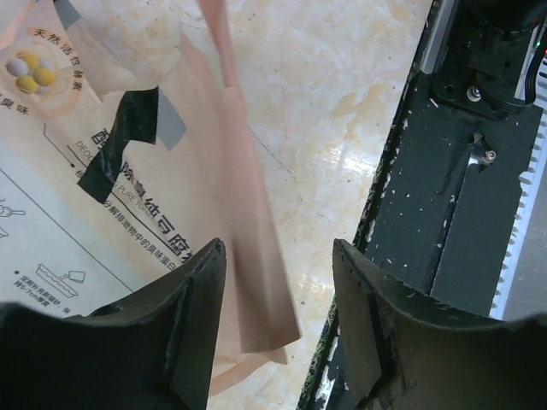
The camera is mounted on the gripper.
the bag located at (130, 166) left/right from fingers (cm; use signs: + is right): -8.8
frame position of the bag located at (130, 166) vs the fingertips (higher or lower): higher
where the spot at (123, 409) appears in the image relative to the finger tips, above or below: below
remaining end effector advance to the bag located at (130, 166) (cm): 6.0
